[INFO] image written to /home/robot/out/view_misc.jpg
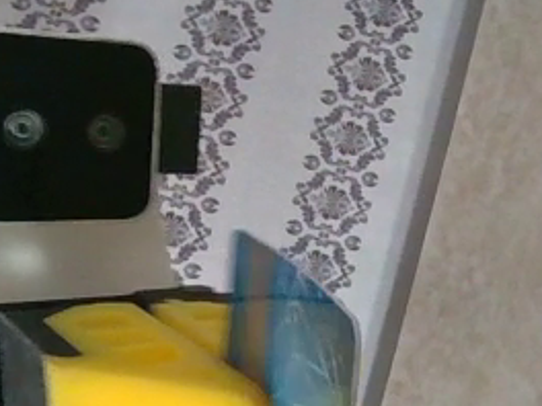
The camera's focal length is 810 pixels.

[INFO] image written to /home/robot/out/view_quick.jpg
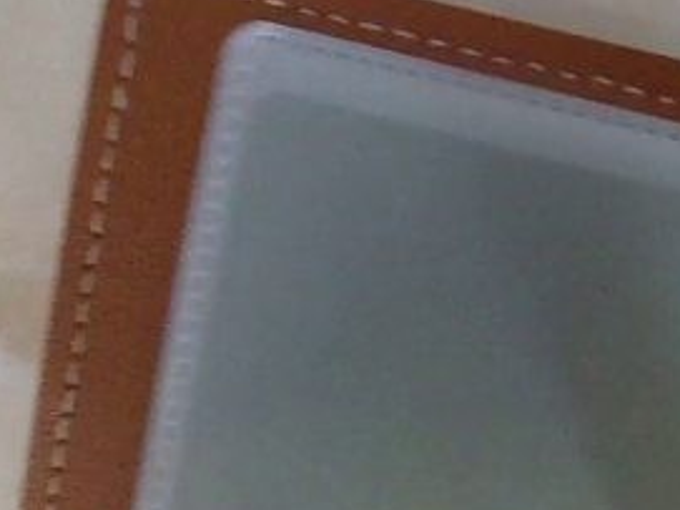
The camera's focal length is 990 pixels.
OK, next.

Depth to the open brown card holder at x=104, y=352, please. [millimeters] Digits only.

102

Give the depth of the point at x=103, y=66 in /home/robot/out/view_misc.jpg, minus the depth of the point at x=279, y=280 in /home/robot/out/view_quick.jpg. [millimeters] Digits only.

91

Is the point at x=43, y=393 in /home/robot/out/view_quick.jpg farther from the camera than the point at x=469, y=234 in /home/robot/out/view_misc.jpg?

No.

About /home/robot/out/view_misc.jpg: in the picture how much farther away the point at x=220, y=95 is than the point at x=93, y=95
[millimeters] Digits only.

519

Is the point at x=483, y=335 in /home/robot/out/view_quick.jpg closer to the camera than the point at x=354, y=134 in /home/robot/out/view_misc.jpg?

Yes.

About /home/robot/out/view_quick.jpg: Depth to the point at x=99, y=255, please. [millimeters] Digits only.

102

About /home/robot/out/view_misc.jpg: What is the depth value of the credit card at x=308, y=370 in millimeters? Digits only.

112

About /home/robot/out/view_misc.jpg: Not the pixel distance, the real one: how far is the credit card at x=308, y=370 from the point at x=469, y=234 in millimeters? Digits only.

492

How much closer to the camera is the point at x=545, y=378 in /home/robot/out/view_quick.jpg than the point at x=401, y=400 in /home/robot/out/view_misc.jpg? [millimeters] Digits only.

531

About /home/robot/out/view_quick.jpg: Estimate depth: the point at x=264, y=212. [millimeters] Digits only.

94

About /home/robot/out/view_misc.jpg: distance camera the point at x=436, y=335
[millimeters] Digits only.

593

